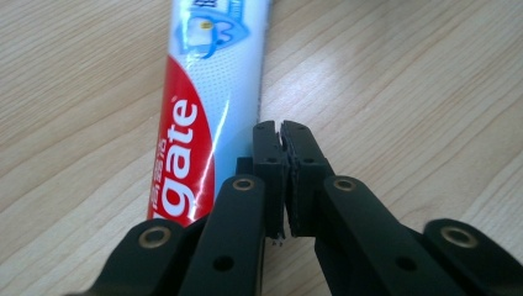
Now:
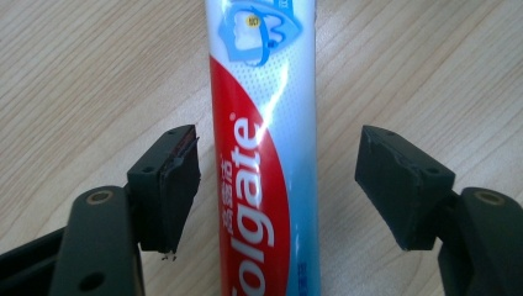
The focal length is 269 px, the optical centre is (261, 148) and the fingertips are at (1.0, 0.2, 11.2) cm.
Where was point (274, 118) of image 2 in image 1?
[211, 100]
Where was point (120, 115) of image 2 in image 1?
[80, 102]
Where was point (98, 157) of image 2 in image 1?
[45, 140]
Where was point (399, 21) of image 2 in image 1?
[347, 49]
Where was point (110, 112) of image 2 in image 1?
[70, 99]
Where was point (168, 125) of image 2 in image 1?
[124, 116]
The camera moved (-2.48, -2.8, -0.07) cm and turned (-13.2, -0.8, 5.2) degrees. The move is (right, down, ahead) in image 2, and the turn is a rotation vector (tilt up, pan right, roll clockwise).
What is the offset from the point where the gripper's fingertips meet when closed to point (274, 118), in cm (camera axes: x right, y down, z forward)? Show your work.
Same point in image 1: (211, 100)
Lens distortion: small
With the camera's turn undone = (211, 100) rotated by (13.2, 0.8, -5.2) degrees = (204, 37)
Disparity in y = 37 - 118 = -81 px
Pixels from centre = 37 - 148 = -111 px
Depth = (focal length * move down - pixels from centre * move ahead) / disparity = (269 * (-2.8) - (-111) * (-0.07)) / (-81) = (-753.2 - 7.77) / (-81) = -760.97 / (-81) = 9.4 cm
Right of the camera = (x - centre x) * depth / focal length = (274 - 261) * 9.4 / 269 = 0.5 cm
Down from the camera = (y - centre y) * depth / focal length = (118 - 148) * 9.4 / 269 = -1.0 cm
From the fingertips = (right, down, depth) - fingertips = (0.5, -1.0, 9.4) - (1.0, 0.2, 11.2) = (-0.5, -1.2, -1.8) cm
Would closing now pinch that exact spot? maybe
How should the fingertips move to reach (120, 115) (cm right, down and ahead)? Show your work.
Same point in image 1: (80, 102)
Lens distortion: small
With the camera's turn undone = (80, 102) rotated by (13.2, 0.8, -5.2) degrees = (68, 53)
Disparity in y = 53 - 115 = -62 px
Pixels from centre = 53 - 148 = -95 px
Depth = (focal length * move down - pixels from centre * move ahead) / disparity = (269 * (-2.8) - (-95) * (-0.07)) / (-62) = (-753.2 - 6.65) / (-62) = -759.85 / (-62) = 12.3 cm
Right of the camera = (x - centre x) * depth / focal length = (120 - 261) * 12.3 / 269 = -6.4 cm
Down from the camera = (y - centre y) * depth / focal length = (115 - 148) * 12.3 / 269 = -1.5 cm
From the fingertips = (right, down, depth) - fingertips = (-6.4, -1.5, 12.3) - (1.0, 0.2, 11.2) = (-7.4, -1.7, 1.1) cm
Would closing now pinch that exact spot? no
